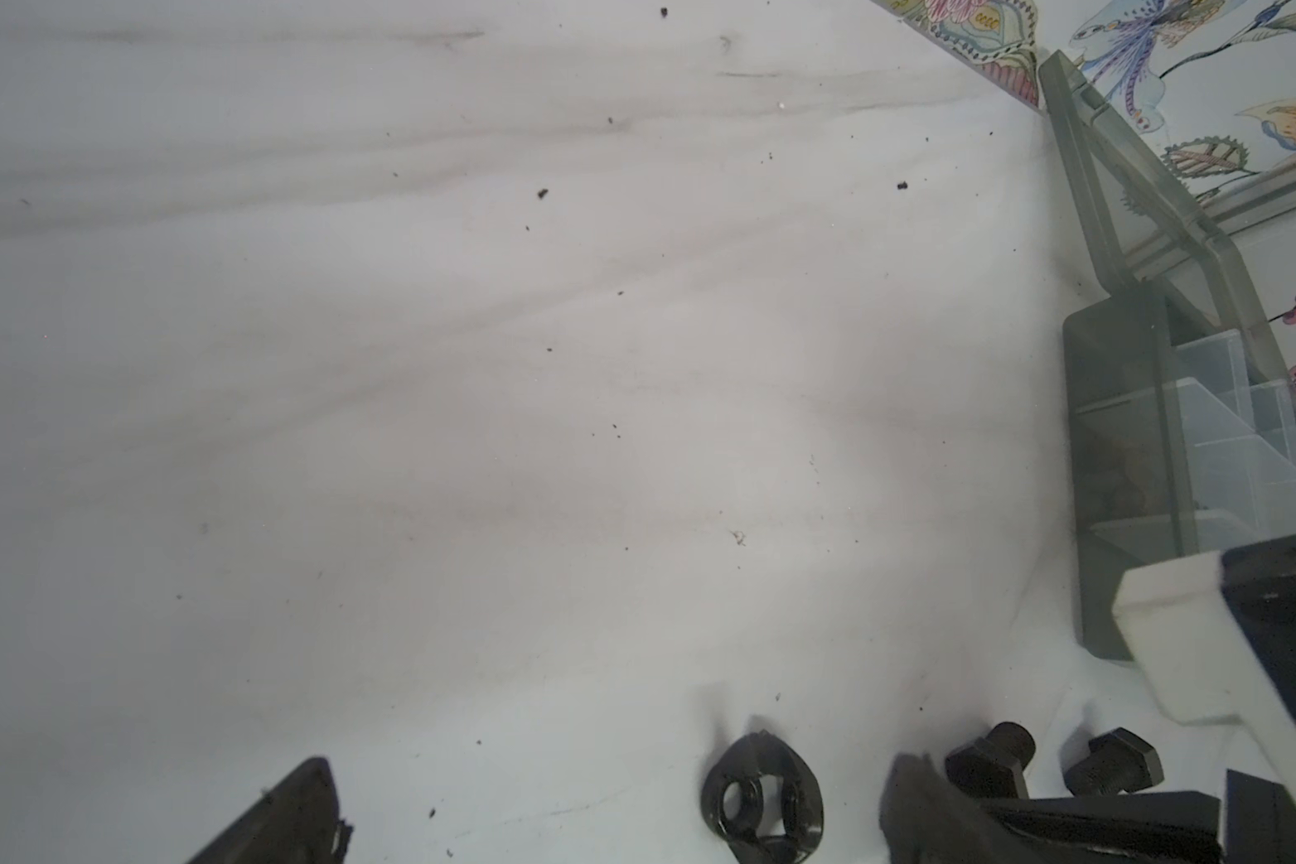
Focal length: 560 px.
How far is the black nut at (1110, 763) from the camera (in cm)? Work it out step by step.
Real size ~ 4.2 cm
Edge pixels: (1064, 775), (1156, 752)
Apparent size = sqrt((1156 - 1064)**2 + (775 - 752)**2) = 95 px
Distance = focal length * real size / apparent size = 560 * 4.2 / 95 = 24.8 cm
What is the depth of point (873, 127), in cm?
28.3
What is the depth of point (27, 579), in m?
0.109
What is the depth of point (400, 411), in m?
0.148
